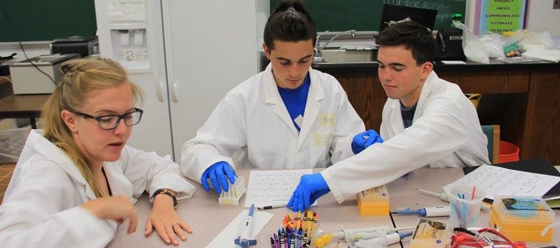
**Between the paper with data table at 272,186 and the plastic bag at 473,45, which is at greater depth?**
The plastic bag

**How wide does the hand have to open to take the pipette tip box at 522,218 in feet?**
0.3 ft

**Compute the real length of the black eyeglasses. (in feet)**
0.5 ft

